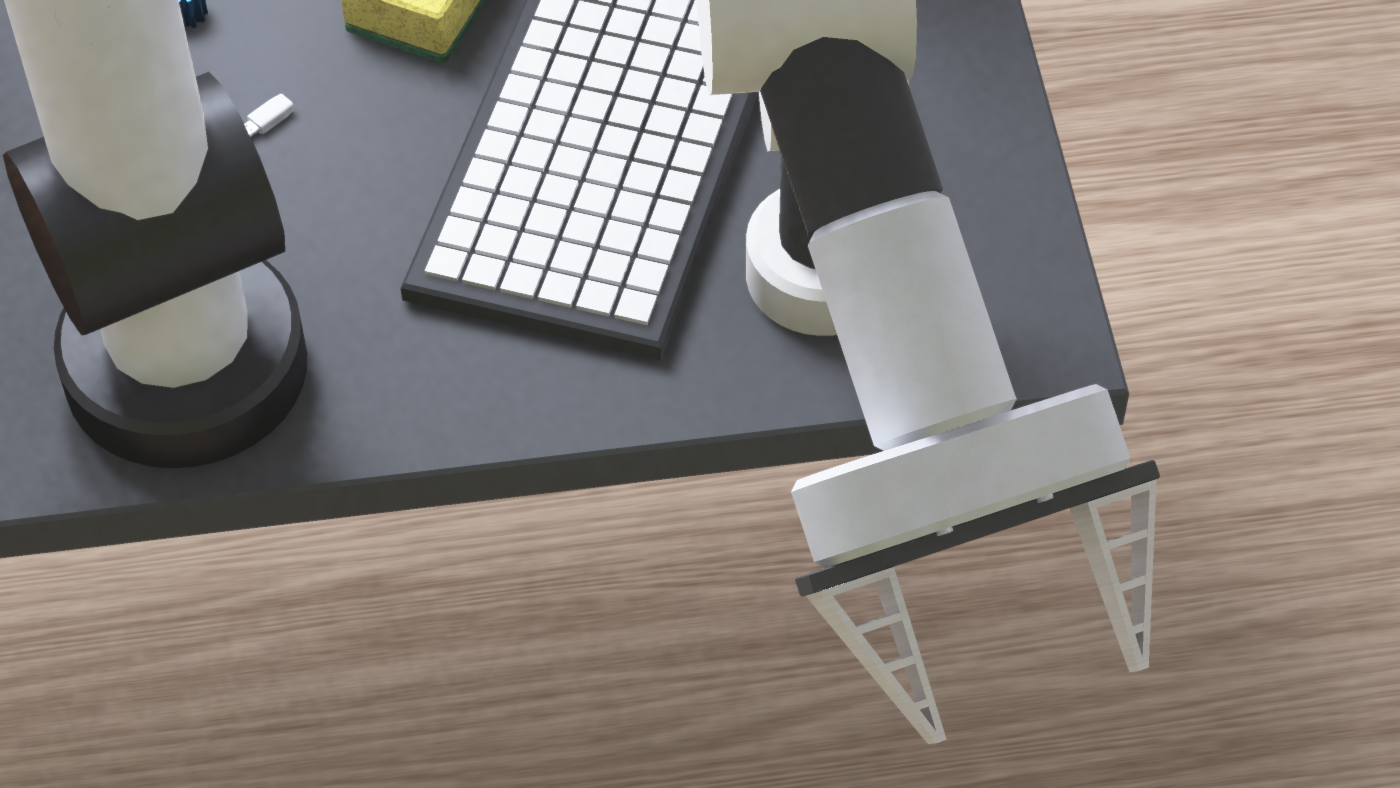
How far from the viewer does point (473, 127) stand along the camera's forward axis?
1455mm

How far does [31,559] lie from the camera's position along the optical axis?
2.175 meters

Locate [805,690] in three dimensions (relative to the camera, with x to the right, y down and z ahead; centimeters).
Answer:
(7.6, 21.4, 210.9)

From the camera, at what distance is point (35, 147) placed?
1.252m

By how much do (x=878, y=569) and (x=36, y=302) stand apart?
0.670 m

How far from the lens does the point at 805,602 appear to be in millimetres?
2152

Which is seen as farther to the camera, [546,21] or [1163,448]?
[1163,448]

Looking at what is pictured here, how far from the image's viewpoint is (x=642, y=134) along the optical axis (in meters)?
1.452

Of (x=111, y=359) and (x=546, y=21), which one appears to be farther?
(x=546, y=21)

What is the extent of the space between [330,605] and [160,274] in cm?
92.1

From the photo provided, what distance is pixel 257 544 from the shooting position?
218.2cm

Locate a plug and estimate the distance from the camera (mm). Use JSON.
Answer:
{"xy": [269, 115], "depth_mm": 1468}

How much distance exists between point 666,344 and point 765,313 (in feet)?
0.165

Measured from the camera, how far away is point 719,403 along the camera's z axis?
137.5cm

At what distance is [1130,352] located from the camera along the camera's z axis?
7.486ft

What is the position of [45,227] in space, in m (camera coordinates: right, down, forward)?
(-0.276, -0.070, 1.235)

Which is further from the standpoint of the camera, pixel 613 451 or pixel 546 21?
pixel 546 21

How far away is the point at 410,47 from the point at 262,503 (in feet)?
0.903
